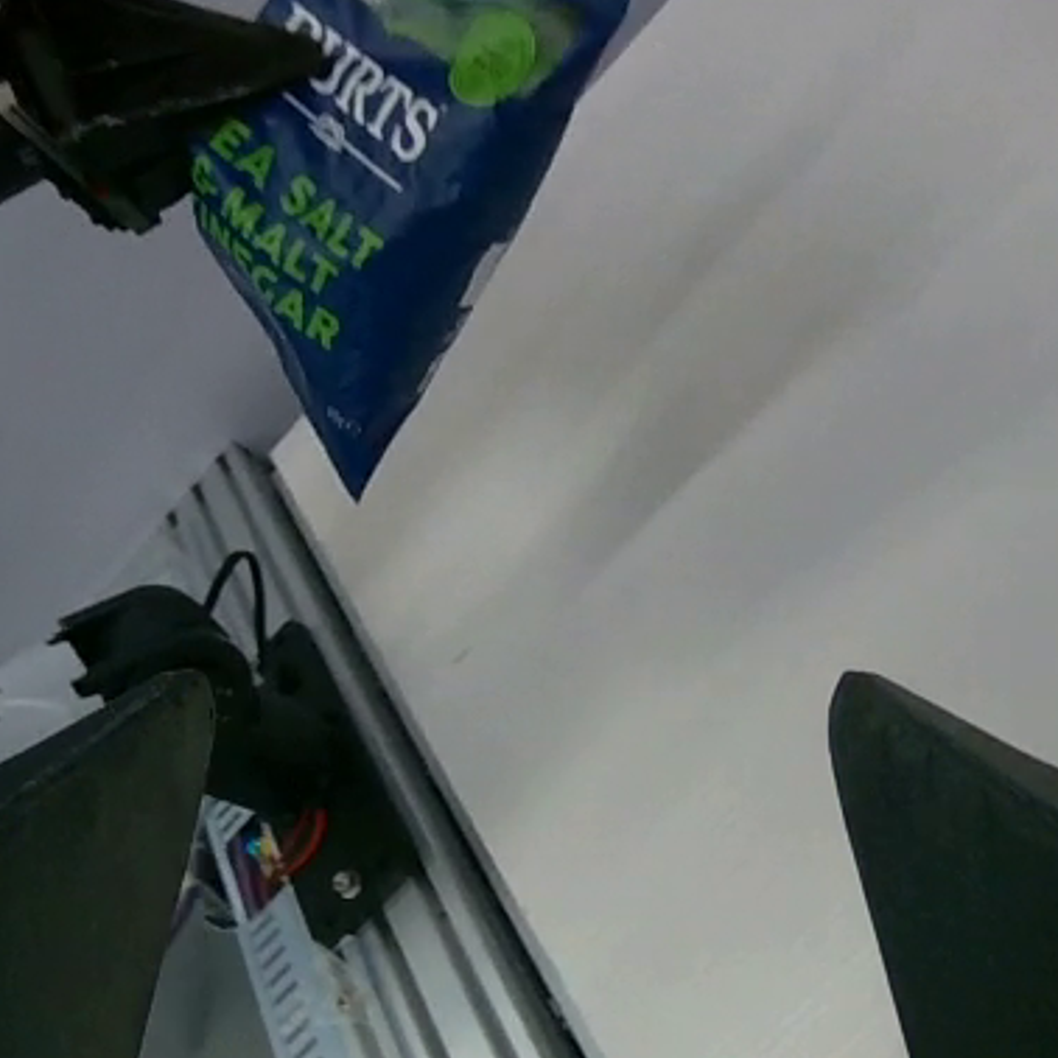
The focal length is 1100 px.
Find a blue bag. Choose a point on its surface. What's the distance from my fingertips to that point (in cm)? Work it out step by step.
Where the fingertips would meet: at (515, 695), depth ≈ 14.9 cm
Blue bag: at (365, 197), depth ≈ 35.3 cm
Ahead = object depth − fingertip depth = 35.3 − 14.9 = 20.4 cm
Right of the fingertips ≈ -5.1 cm
Down from the fingertips ≈ -13.4 cm
Total distance = √(ahead² + right² + down²) = √(20.4² + (-5.1)² + (-13.4)²) = 24.9 cm
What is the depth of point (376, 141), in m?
0.35
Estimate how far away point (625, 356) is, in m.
0.60
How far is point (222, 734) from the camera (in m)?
0.52
